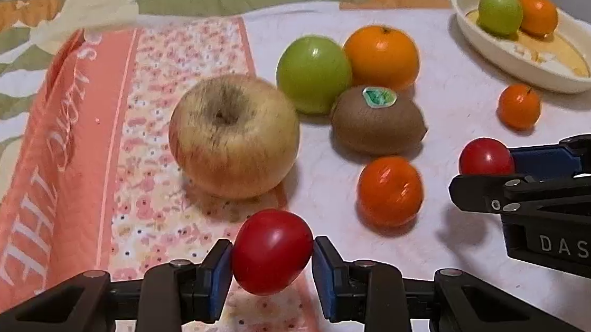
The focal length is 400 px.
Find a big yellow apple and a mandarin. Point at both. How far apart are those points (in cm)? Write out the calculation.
Big yellow apple: pixel (234, 135), depth ≈ 19.6 cm
Mandarin: pixel (390, 189), depth ≈ 20.4 cm
Offset across the image ≈ 8.6 cm
Depth offset = 20.4 − 19.6 = 0.8 cm
Total distance = √(offset across the image² + depth offset²) = √(8.6² + 0.8²) = 8.6 cm
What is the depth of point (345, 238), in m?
0.22
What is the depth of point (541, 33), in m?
0.36
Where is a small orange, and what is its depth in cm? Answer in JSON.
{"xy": [539, 15], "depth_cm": 35.2}
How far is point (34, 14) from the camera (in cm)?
77.5
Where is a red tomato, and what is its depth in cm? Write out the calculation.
Pixel: (272, 252)
Opposite edges: (250, 293), (290, 212)
Span in the image = √((290 − 250)² + (293 − 212)²) = 90 px
True span ≈ 3.4 cm
Distance = focal length × true span ÷ span in the image = 400 × 3.4 ÷ 90 = 15.1 cm
